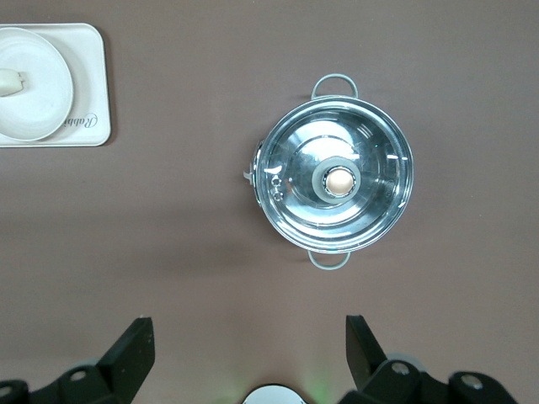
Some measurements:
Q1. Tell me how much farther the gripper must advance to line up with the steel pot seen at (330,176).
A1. 11.6 inches

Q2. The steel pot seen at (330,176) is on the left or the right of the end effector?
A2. Right

